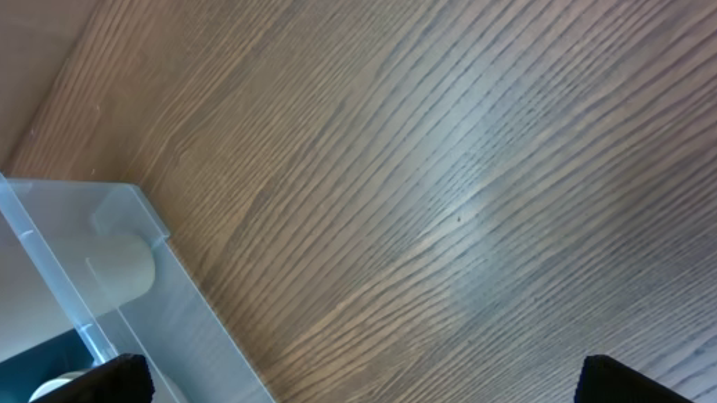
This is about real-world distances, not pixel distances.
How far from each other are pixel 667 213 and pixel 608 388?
251 millimetres

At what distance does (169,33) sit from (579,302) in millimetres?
406

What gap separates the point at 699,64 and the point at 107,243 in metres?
0.445

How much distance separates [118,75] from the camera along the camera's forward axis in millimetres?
438

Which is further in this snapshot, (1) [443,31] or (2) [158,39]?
(2) [158,39]

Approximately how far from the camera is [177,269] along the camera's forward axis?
432 mm

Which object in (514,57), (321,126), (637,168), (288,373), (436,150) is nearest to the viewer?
(637,168)

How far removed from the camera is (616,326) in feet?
0.983

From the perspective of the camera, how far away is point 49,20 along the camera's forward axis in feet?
1.377

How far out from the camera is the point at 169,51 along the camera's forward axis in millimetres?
413

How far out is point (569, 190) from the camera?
0.302 m

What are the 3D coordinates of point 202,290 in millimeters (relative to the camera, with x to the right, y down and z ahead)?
(-150, 85, 428)

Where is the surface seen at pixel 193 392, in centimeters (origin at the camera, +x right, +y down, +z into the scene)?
(-16.5, 19.0, 43.8)

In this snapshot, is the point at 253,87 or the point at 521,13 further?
the point at 253,87

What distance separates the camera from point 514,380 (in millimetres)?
328

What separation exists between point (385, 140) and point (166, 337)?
29.6 cm

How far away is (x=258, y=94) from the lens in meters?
0.383

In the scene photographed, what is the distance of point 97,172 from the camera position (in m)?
0.463

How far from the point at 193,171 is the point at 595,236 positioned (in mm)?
338

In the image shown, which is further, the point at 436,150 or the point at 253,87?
the point at 253,87

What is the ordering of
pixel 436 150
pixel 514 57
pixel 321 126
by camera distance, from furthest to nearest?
pixel 321 126, pixel 436 150, pixel 514 57

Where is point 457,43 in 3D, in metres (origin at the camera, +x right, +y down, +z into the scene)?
(0.069, -0.111, 0.319)

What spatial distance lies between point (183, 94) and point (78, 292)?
196 millimetres
